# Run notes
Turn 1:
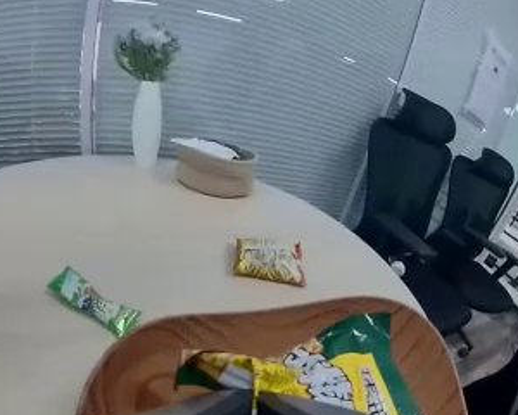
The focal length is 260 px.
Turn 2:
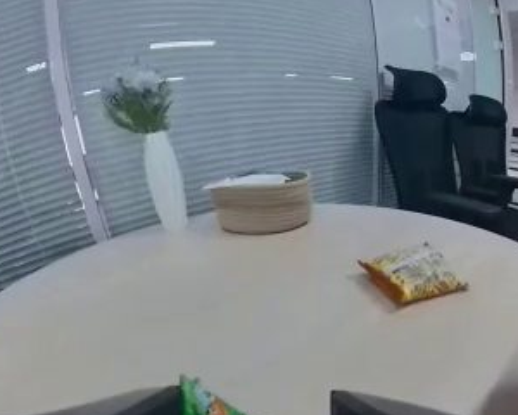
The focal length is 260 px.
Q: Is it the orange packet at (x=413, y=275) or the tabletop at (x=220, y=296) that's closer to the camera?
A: Pretty sure it's the orange packet.
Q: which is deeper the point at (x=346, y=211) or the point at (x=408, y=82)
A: Probably the point at (x=408, y=82).
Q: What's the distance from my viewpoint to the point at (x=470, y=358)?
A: About 14.8 cm.
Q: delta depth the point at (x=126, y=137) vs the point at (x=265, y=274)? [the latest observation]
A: It's 32.7 cm deeper.
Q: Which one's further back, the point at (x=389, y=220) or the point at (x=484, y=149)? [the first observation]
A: The point at (x=484, y=149) is further.
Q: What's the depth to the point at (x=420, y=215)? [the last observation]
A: Its depth is about 48.7 cm.
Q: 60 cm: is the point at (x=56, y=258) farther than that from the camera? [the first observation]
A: No.
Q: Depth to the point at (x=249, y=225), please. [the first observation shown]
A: I'd estimate 47.8 cm.
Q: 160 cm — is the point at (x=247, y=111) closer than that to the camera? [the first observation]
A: Yes.
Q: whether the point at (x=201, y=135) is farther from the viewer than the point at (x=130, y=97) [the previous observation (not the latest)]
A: Yes.
